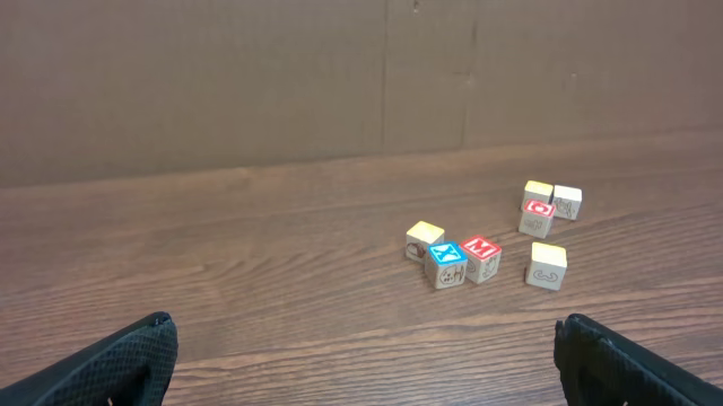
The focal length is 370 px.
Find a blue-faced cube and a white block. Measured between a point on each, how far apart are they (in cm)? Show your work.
Blue-faced cube: at (445, 264), depth ~ 33.6 cm
White block: at (546, 270), depth ~ 33.8 cm
Offset in the image plane ~ 9.4 cm
Depth offset = 33.8 - 33.6 = 0.2 cm
Straight-line distance = sqrt(offset in the image plane**2 + depth offset**2) = sqrt(9.4**2 + 0.2**2) = 9.4 cm
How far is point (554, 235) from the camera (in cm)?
42.3
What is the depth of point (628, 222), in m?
0.442
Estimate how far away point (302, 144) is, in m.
0.615
